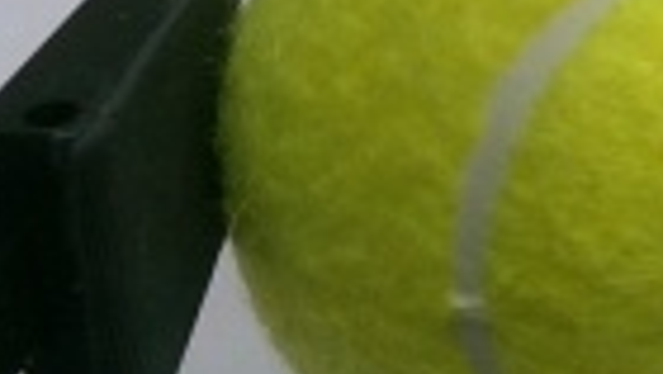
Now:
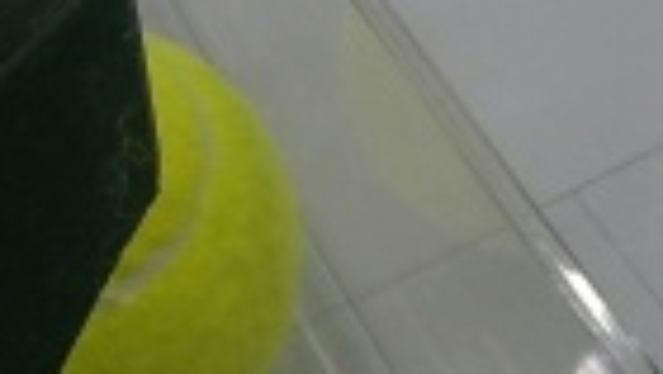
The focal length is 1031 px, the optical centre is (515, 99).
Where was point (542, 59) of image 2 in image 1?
out of view
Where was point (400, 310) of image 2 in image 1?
out of view
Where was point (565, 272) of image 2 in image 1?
out of view
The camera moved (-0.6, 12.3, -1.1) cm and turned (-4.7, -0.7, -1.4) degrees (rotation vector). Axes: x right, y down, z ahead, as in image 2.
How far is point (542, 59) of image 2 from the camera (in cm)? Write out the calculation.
Match in image 1: out of view, so can't triangulate
Estimated depth ≈ 22.2 cm
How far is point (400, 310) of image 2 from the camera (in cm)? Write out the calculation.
Match in image 1: out of view, so can't triangulate
Estimated depth ≈ 18.0 cm
